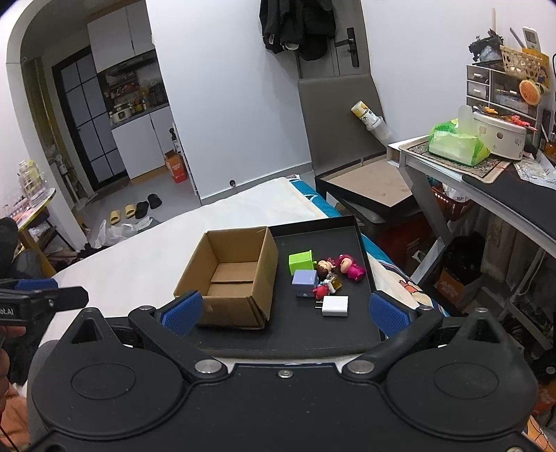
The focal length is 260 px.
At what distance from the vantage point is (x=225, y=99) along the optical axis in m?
1.590

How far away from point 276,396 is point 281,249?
0.604 m

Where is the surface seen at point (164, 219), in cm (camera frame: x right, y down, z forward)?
(-96.1, -8.8, 190.0)

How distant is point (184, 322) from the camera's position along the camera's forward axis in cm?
10.6

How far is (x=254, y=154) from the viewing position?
188.5 centimetres

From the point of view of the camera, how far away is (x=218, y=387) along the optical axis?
0.161ft

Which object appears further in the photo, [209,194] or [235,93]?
[209,194]

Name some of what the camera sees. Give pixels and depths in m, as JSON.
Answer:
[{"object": "lilac cube", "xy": [305, 282], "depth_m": 0.492}, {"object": "black tray", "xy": [313, 334], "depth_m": 0.447}, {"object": "white charger plug", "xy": [334, 306], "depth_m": 0.464}, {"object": "pink figurine", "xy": [351, 267], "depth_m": 0.523}, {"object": "green cube", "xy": [301, 261], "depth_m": 0.534}, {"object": "cluttered desk", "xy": [487, 174], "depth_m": 0.337}]

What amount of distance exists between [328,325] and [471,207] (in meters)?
0.568

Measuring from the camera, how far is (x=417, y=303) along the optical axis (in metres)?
0.437

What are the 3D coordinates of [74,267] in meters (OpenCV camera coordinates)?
(-0.841, 0.150, 0.774)

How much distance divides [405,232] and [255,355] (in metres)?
0.676

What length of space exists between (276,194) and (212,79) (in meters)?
1.157

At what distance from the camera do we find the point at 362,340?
0.418 m

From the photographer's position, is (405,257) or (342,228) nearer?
(342,228)

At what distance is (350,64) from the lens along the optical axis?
3.675ft

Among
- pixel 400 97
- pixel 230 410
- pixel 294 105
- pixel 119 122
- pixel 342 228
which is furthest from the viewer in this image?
pixel 119 122

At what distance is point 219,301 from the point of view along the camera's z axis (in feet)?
1.360
